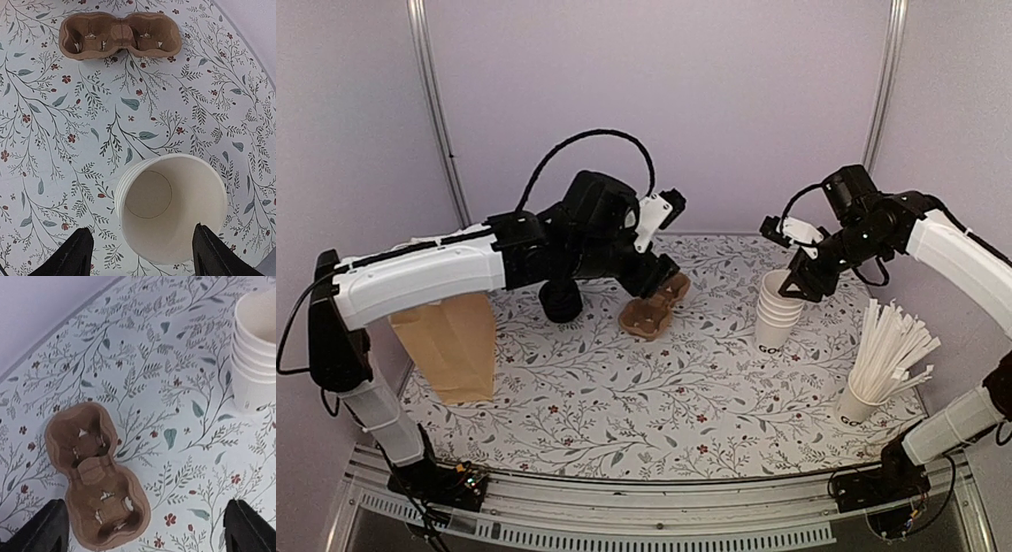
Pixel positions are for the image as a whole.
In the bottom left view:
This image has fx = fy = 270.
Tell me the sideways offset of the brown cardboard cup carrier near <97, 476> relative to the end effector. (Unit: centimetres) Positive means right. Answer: -6.5
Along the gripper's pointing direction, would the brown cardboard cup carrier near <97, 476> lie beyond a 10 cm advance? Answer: yes
